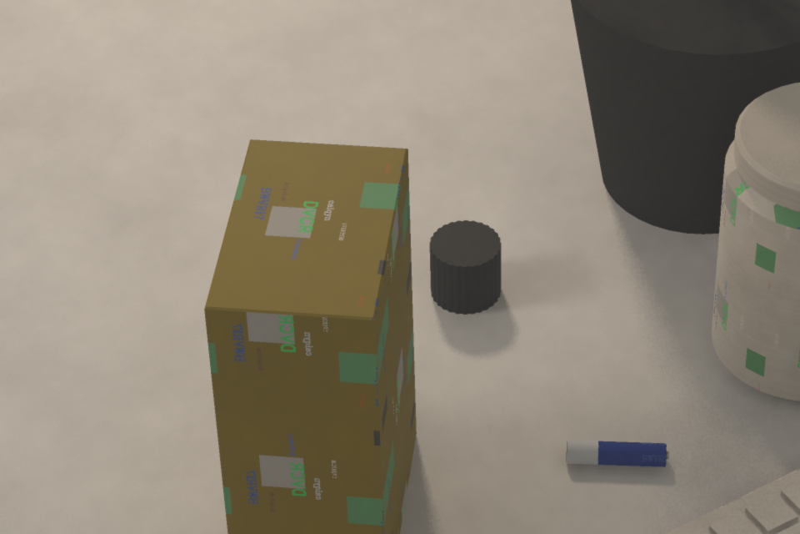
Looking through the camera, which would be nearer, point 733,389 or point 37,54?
point 733,389

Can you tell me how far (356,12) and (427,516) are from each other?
1.240 ft

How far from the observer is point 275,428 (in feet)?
3.202

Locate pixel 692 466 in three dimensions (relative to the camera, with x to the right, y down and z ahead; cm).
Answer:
(12.9, 8.8, 109.8)

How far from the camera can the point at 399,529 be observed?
106.8cm

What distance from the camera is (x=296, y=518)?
3.312 ft

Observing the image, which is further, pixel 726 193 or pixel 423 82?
pixel 423 82

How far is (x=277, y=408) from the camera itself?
3.177ft

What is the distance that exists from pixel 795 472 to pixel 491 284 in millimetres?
179

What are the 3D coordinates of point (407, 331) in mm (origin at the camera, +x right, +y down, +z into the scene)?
(3, 27, 1048)

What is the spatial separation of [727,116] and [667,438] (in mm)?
155

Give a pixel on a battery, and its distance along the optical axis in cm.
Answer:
(617,453), 109.2 cm

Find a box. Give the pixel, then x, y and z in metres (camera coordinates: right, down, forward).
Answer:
[315, 341], at (-0.032, 0.028, 0.942)

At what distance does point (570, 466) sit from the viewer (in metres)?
1.099

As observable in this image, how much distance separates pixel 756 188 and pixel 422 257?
20.6 cm

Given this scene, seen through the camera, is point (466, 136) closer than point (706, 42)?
No

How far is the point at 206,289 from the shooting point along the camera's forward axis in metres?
1.194

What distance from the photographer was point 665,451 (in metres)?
1.091

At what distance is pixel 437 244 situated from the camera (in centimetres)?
116.8
